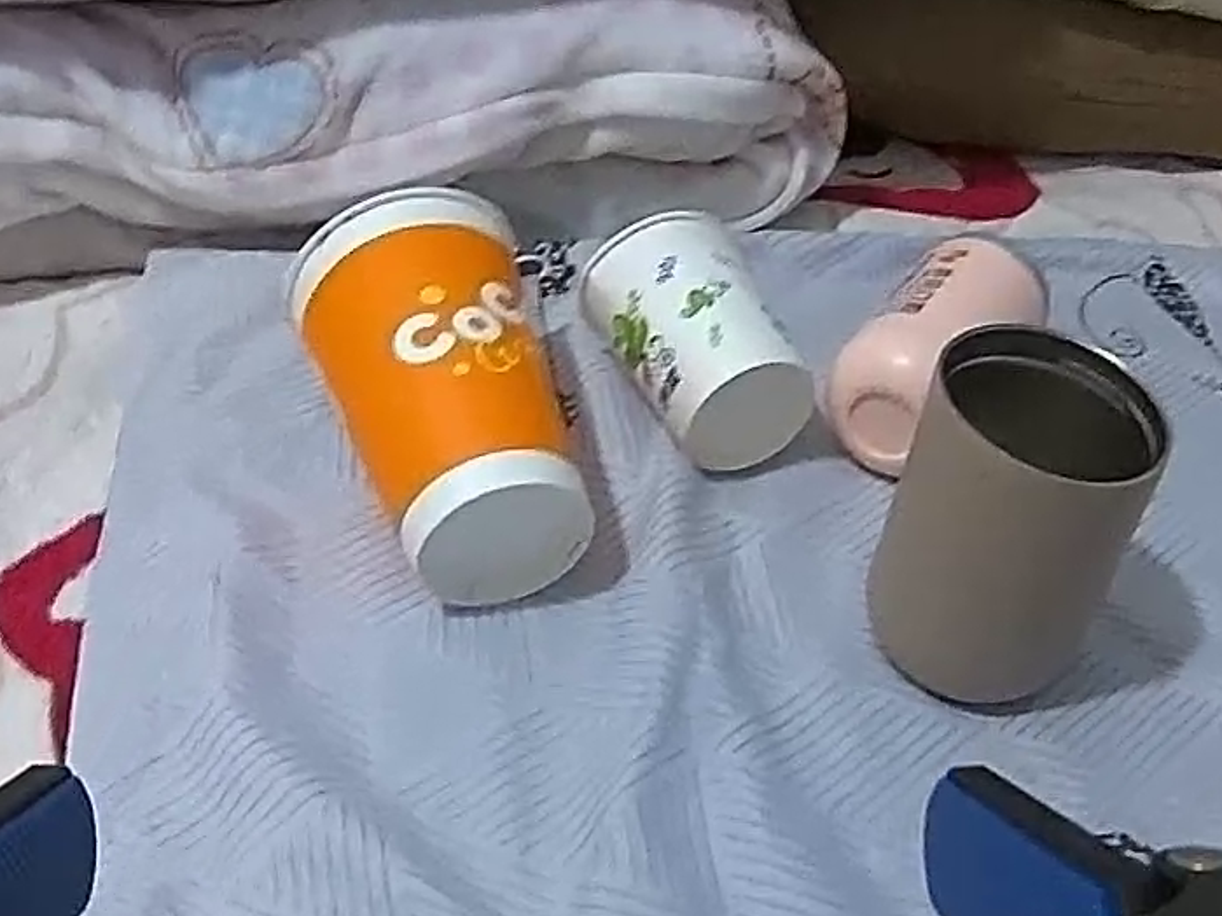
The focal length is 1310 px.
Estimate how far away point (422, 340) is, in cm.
42.2
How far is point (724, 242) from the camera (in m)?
0.483
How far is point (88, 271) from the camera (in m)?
0.566
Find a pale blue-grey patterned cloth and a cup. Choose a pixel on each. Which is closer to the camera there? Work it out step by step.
Pale blue-grey patterned cloth: at (581, 859), depth ≈ 35.1 cm
Cup: at (425, 345), depth ≈ 42.0 cm
Comparison: 35.1 < 42.0
Closer: pale blue-grey patterned cloth
